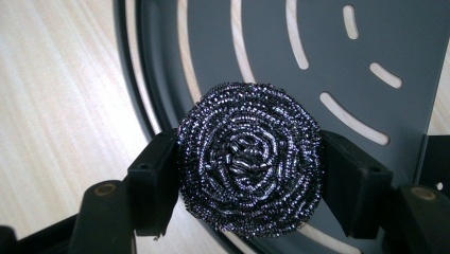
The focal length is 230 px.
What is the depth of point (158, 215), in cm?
7.0
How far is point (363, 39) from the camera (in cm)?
16.3
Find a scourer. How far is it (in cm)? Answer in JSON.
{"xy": [251, 168], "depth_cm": 8.1}
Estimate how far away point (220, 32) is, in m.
0.169
